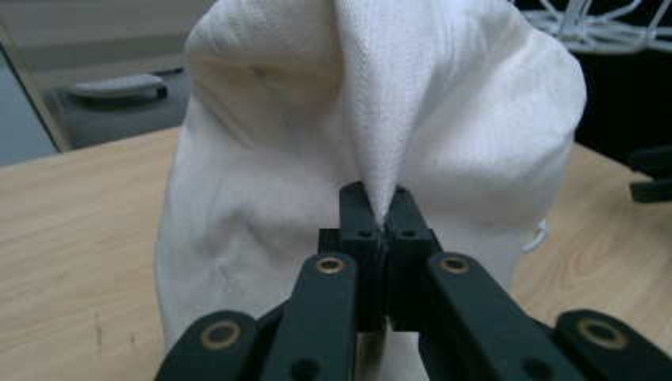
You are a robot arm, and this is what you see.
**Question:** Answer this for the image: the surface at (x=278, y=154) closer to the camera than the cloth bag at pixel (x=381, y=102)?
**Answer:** No

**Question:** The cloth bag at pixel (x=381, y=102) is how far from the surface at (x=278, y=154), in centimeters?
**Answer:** 5.5 cm

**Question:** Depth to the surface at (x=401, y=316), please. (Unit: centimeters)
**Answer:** 8.5 cm

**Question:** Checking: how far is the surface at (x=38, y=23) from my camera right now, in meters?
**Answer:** 1.053 m

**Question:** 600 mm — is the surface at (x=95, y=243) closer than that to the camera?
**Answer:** Yes

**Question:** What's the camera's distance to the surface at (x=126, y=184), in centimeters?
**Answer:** 39.3 cm

